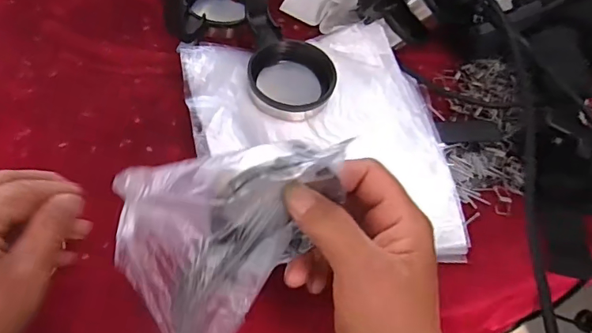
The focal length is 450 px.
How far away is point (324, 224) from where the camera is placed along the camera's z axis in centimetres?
24.3

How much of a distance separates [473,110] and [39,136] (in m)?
0.357

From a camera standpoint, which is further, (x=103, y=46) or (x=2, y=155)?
(x=103, y=46)

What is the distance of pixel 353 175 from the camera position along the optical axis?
0.861 ft

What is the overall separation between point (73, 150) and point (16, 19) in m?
0.156

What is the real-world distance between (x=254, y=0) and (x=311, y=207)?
212mm

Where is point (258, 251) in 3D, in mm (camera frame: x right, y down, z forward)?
(-21, 45, 242)

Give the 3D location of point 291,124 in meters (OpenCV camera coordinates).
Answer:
(-0.006, -0.034, 0.368)

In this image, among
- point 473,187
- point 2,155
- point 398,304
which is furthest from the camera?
point 473,187

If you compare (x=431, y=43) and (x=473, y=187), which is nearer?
(x=473, y=187)

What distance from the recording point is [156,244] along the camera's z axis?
22.0 centimetres

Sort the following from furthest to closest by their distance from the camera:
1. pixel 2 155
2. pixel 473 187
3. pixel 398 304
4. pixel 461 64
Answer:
pixel 461 64 → pixel 473 187 → pixel 2 155 → pixel 398 304

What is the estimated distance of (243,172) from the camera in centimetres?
21.4

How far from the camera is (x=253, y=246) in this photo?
24.1 centimetres

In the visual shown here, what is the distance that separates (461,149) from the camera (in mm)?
392

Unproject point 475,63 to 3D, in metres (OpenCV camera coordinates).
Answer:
(0.154, -0.091, 0.432)

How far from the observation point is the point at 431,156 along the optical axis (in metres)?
0.372

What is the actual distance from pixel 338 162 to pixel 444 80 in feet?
0.764

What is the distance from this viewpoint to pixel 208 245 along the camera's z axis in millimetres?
229

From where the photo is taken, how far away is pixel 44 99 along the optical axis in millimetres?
355

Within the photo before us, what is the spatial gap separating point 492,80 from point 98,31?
13.88 inches

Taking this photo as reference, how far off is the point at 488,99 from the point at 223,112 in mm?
226

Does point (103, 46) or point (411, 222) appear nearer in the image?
point (411, 222)
